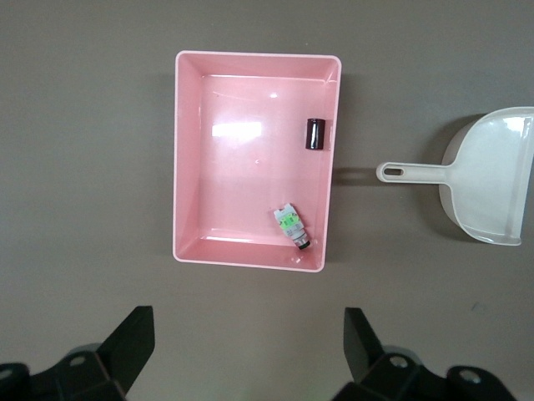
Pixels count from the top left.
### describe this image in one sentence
A top-down view of a grey surface with a pink rectangular bin holding a small black cylinder and a small bottle with a green label and black cap, a white dustpan-like scoop to the right, and black gripper parts at the bottom edge.

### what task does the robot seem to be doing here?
Probably picking or sorting small items in a bin

### State the gripper-frame displacement from the fingertips to the spot at (314, 134). Give it in millimeters. Positive means right and up and forward.
85, 145, 395

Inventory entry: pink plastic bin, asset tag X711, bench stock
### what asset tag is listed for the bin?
The listed asset tag is X711.

